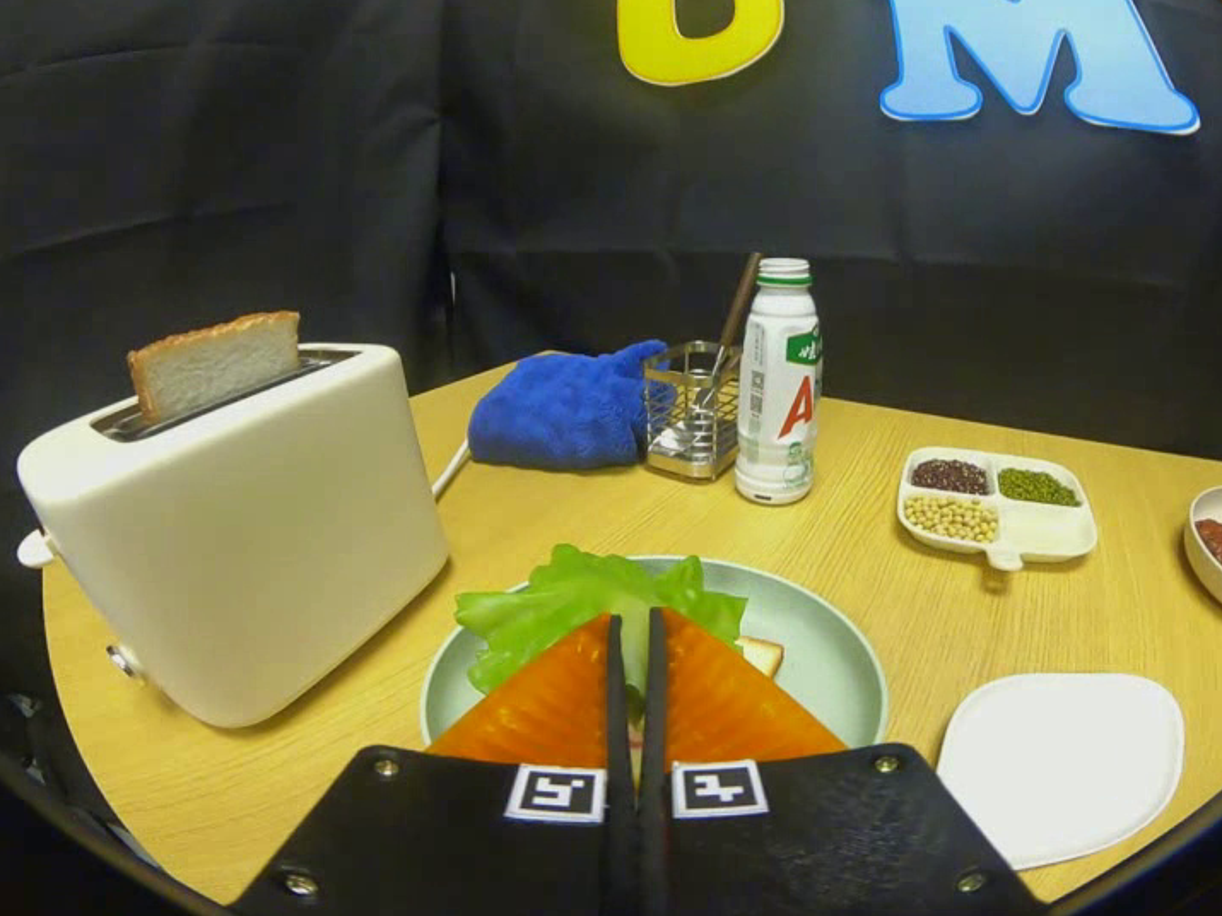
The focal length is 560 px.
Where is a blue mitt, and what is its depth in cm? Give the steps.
Position in the image: (566, 411)
Opposite edges: (470, 415), (643, 403)
Apparent size = sqrt((643 - 470)^2 + (415 - 403)^2) = 173 px
True size: about 16.2 cm
Depth = focal length * true size / apparent size = 560 * 16.2 / 173 = 52.4 cm
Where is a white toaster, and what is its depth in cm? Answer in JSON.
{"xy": [250, 547], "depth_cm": 19.2}
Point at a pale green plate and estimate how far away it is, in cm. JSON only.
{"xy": [831, 650], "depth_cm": 23.8}
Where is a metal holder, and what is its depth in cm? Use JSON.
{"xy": [694, 407], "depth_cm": 45.4}
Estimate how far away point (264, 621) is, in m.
0.195
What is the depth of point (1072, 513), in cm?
32.0
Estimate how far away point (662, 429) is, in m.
0.477
